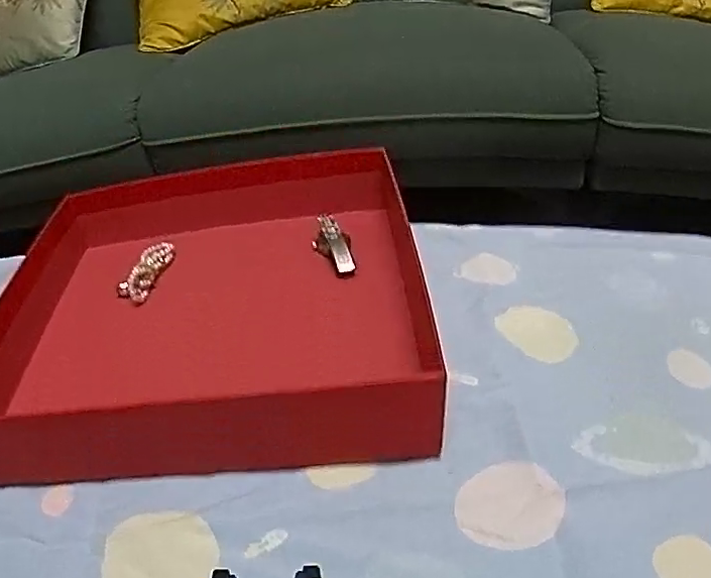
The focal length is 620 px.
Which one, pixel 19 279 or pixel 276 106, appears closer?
pixel 19 279

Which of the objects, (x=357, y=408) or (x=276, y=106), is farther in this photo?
(x=276, y=106)

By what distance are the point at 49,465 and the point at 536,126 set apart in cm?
81.4

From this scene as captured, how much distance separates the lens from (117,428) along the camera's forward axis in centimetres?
24.3

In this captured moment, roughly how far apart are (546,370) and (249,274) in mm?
197

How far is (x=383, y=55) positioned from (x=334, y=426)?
30.97 inches

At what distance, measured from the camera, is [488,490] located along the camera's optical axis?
251mm

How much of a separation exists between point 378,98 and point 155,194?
0.524 meters

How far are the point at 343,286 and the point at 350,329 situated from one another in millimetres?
42

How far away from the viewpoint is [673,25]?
0.974 meters

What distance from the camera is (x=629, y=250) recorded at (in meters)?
0.396

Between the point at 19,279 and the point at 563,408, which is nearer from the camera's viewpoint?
the point at 563,408

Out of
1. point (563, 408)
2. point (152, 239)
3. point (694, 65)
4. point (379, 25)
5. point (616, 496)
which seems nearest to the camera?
point (616, 496)

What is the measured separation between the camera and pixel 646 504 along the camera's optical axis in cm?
23.7

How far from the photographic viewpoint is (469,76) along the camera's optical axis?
874 mm

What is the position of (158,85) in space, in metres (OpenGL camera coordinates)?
(-0.306, 0.347, -0.952)

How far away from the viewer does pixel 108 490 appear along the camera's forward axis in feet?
0.860

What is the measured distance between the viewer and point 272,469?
26.6 cm

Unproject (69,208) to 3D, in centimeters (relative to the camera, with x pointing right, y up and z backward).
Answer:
(-20.9, 6.8, -42.8)

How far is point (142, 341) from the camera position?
1.161 ft

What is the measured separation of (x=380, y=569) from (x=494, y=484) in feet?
0.210

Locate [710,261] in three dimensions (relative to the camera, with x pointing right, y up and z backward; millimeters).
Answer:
(248, 31, -385)

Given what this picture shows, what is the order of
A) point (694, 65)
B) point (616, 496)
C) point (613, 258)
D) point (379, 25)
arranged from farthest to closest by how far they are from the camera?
point (379, 25), point (694, 65), point (613, 258), point (616, 496)
